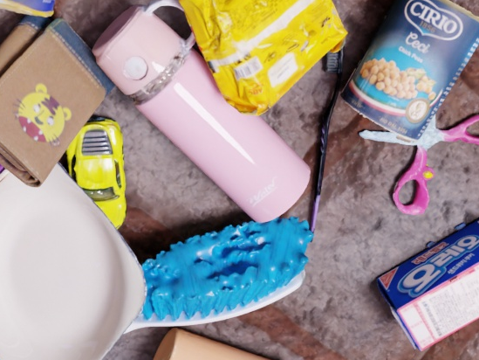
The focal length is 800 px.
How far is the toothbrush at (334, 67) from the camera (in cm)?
68.9
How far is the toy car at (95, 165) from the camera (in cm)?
66.2
